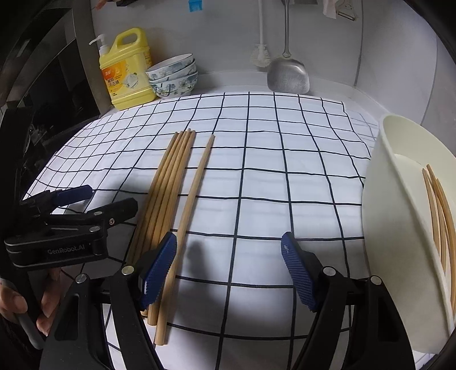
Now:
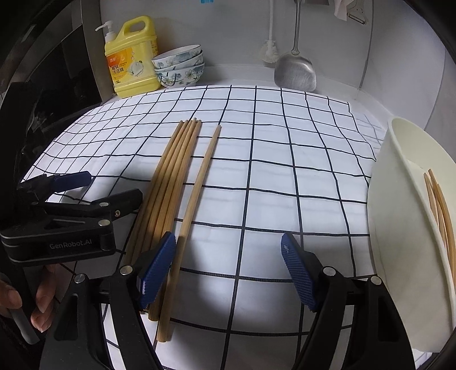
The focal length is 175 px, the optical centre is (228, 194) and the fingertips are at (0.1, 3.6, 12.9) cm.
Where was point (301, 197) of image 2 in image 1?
[293, 203]
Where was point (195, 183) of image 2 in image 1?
[189, 194]
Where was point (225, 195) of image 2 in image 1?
[218, 205]
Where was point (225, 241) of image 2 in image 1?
[218, 250]
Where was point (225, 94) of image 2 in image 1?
[219, 102]
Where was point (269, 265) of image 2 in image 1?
[262, 271]
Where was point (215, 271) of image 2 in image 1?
[209, 278]
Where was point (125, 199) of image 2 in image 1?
[119, 208]
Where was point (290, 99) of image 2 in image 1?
[283, 103]
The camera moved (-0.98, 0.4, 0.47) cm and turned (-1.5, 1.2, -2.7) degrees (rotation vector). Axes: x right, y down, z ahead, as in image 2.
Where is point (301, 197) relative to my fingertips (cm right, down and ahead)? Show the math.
Match in image 1: (293, 203)
Lens distortion: too large to triangulate
Depth: about 15.0 cm
Right of the camera: about 6.6 cm
Down from the camera: about 0.3 cm
Offset = (right, down, depth) - fingertips = (6.6, 0.3, 15.0) - (0.1, 3.6, 12.9) = (6.5, -3.3, 2.1) cm
Between the fingers? no
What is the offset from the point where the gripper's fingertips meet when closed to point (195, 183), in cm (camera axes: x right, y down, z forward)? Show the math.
Match in image 1: (189, 194)
Lens distortion: small
Without the rotation = (189, 194) rotated by (1.5, -1.2, 2.7) degrees = (185, 187)
Shift in x = 185 - 195 = -10 px
Pixels from centre = 185 - 228 = -43 px
Depth = (focal length * move right - pixels from centre * move ahead) / shift = (175 * (-0.98) - (-43) * 0.47) / (-10) = (-171.5 - (-20.21)) / (-10) = -151.29 / (-10) = 15.1 cm
Right of the camera = (x - centre x) * depth / focal length = (195 - 228) * 15.1 / 175 = -2.8 cm
Down from the camera = (y - centre y) * depth / focal length = (183 - 194) * 15.1 / 175 = -0.9 cm
Offset = (right, down, depth) - fingertips = (-2.8, -0.9, 15.1) - (0.1, 3.6, 12.9) = (-2.9, -4.5, 2.2) cm
Between the fingers? no
